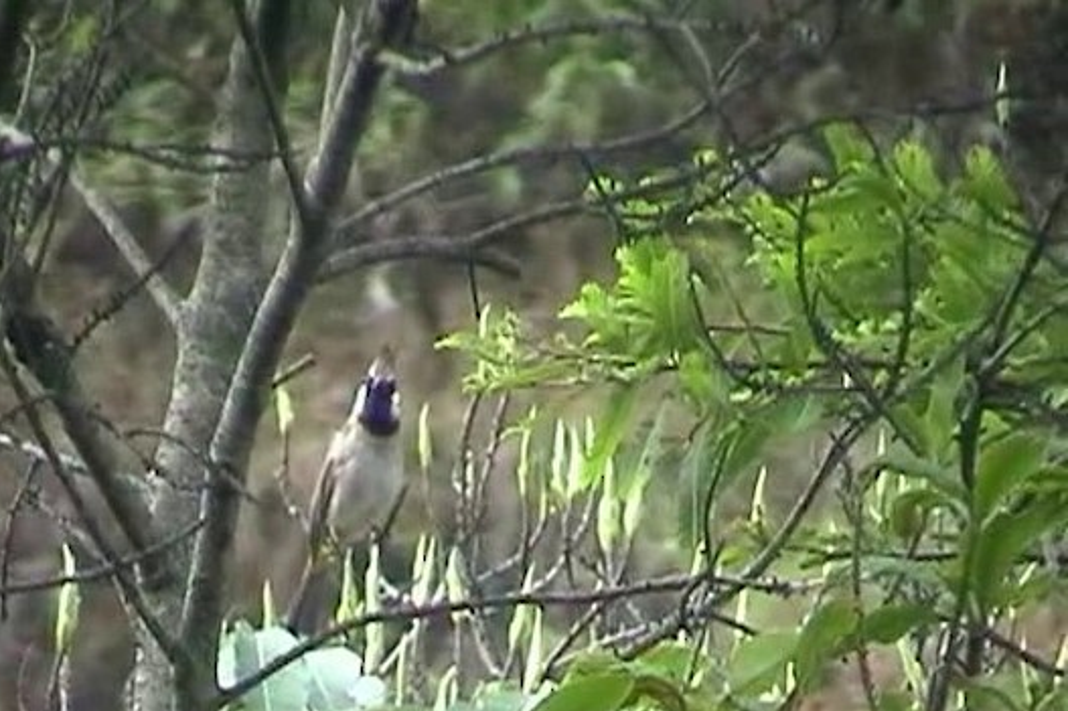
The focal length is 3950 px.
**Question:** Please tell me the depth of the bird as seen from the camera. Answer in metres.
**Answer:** The picture puts the bird at a depth of 2.46 meters.

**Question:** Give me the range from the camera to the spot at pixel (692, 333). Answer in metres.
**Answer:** Looking through the camera, the spot at pixel (692, 333) is about 1.62 meters away.

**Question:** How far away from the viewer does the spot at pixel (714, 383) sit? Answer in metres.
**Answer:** From the viewpoint of this photo, the spot at pixel (714, 383) is 1.60 meters away.

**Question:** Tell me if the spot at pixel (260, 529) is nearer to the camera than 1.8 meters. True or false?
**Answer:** false

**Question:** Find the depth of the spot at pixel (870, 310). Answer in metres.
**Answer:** From where the picture was taken, the spot at pixel (870, 310) is about 1.62 meters away.

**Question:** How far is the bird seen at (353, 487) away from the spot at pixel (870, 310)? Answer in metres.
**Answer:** The bird seen at (353, 487) and the spot at pixel (870, 310) sit about 0.88 meters from each other.

